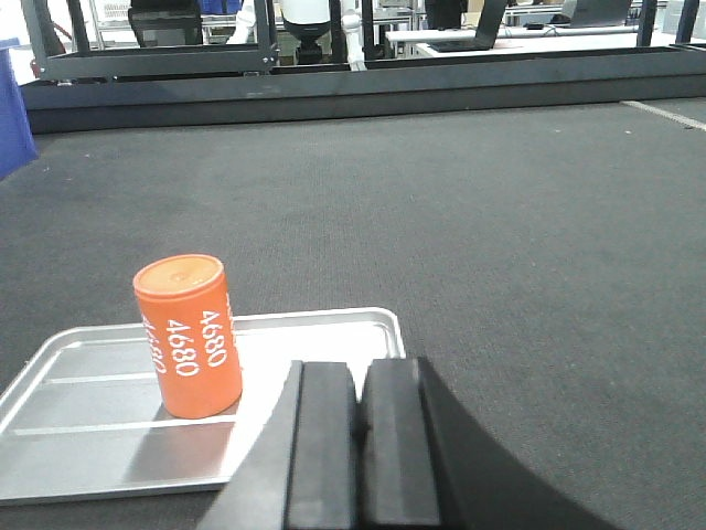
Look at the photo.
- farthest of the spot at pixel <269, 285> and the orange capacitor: the spot at pixel <269, 285>
